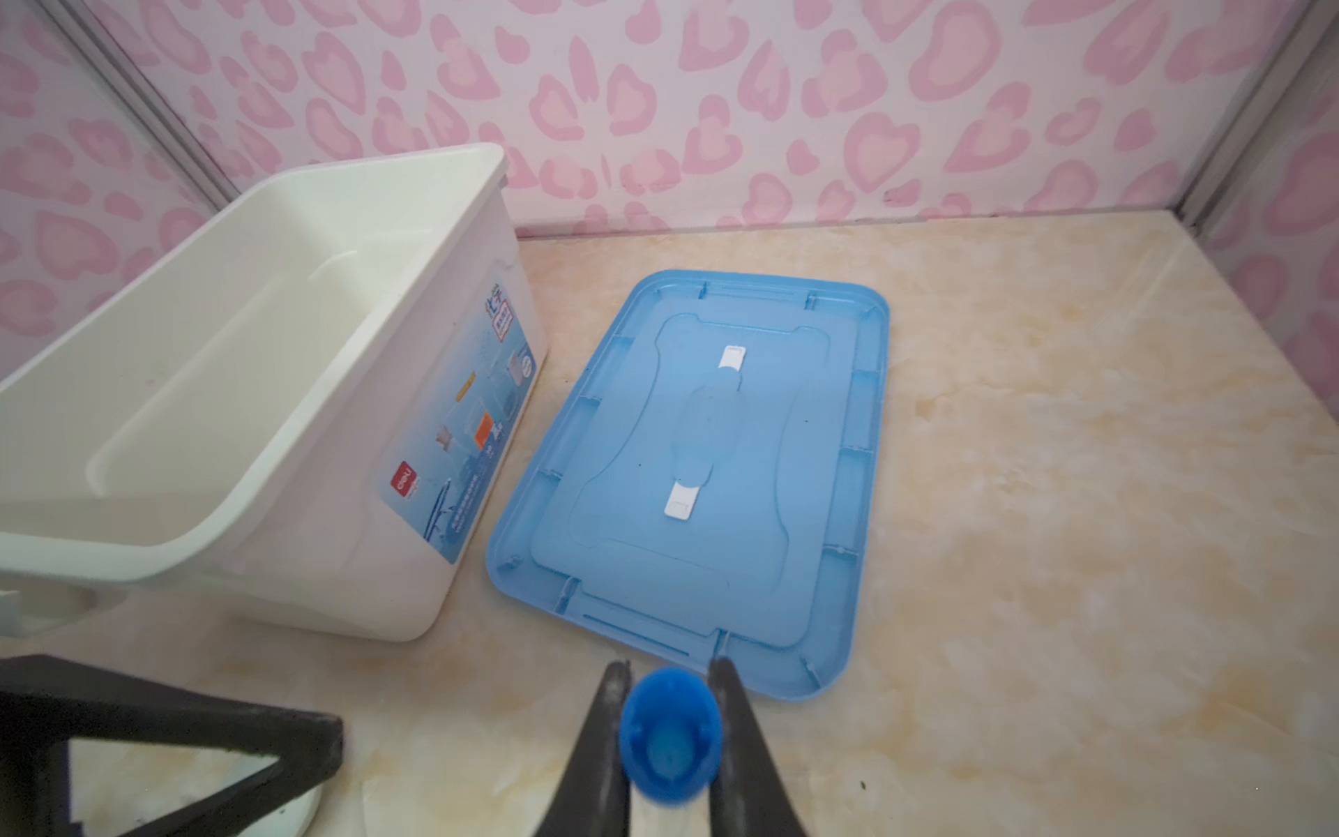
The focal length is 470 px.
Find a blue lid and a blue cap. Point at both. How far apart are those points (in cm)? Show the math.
Blue lid: pixel (681, 530), depth: about 32.5 cm
Blue cap: pixel (671, 713), depth: about 7.4 cm
Difference in the image plane: about 3.0 cm
Depth difference = 32.5 - 7.4 = 25.1 cm
Straight-line distance = sqrt(difference in the image plane^2 + depth difference^2) = sqrt(3.0^2 + 25.1^2) = 25.3 cm
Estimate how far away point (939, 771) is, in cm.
23.1
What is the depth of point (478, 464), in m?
0.348
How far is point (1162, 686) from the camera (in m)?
0.235
